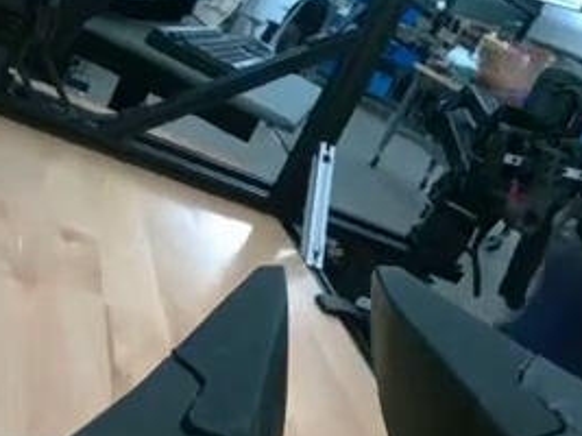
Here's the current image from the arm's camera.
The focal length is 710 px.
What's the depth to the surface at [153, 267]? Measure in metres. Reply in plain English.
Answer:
That's 0.559 m.
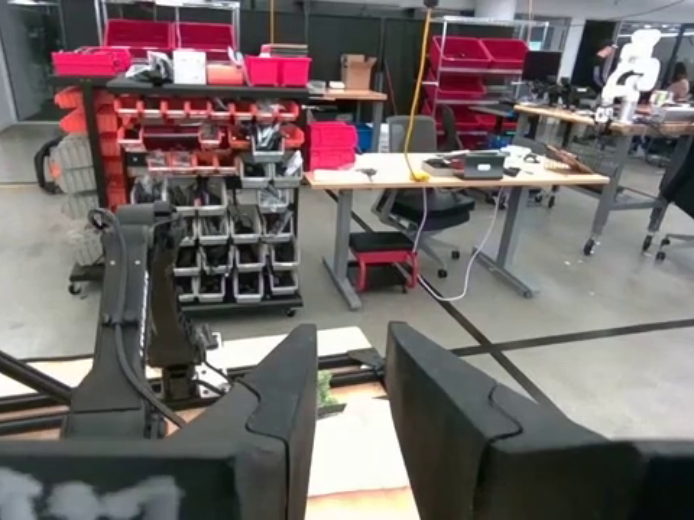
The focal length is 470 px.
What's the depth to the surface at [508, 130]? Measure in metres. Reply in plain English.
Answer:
That's 4.945 m.
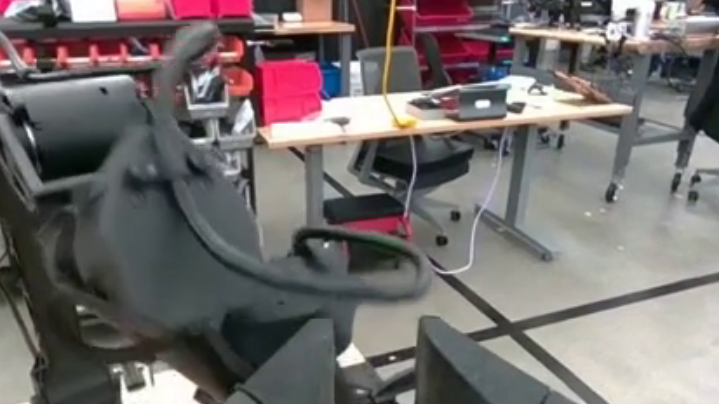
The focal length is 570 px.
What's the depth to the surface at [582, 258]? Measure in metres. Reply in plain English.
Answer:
That's 3.045 m.
